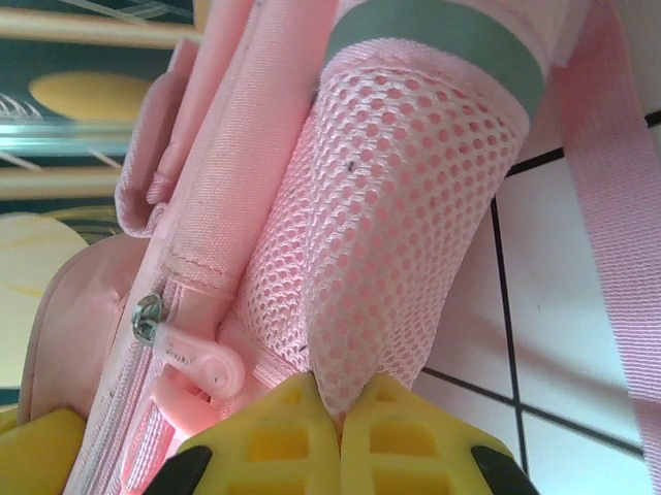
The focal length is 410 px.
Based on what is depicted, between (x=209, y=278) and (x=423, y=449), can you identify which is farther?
(x=209, y=278)

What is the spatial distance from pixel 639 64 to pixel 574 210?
4.7cm

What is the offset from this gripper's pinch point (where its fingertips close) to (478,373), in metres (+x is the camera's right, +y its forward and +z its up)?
(0.071, 0.107, -0.026)

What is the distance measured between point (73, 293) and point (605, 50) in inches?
8.27

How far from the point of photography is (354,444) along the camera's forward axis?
62mm

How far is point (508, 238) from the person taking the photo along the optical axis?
174 mm

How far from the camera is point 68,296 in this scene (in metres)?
0.17

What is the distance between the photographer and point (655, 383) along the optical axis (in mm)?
120

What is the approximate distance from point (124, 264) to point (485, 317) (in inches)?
6.37

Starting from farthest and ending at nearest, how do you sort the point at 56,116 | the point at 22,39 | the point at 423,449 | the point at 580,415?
1. the point at 56,116
2. the point at 22,39
3. the point at 580,415
4. the point at 423,449

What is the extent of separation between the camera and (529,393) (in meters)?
0.17

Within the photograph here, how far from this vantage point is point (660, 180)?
11.5 centimetres

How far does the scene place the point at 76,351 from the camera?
0.17 metres

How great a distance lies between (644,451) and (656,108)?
0.10 metres

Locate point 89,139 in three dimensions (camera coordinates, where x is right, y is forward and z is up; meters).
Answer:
(-0.374, 0.628, 0.175)

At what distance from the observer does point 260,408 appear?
0.244 ft

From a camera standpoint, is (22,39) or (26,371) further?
(22,39)

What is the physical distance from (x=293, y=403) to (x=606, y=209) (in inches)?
4.63

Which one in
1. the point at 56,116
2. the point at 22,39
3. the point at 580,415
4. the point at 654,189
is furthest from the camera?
the point at 56,116

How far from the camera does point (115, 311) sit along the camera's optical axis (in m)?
0.16

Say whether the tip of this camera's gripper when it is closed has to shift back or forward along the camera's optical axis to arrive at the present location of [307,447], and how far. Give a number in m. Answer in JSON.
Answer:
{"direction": "back", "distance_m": 0.025}

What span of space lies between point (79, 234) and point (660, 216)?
28.00 inches

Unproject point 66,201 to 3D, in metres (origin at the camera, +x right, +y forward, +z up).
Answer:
(-0.411, 0.631, 0.079)

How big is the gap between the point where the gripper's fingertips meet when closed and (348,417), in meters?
0.02

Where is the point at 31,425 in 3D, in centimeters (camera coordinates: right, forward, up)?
(-11.8, 16.0, -6.9)

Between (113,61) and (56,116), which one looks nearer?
(113,61)

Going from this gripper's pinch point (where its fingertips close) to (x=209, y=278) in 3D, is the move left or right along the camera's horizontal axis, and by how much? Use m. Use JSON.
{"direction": "left", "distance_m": 0.037}
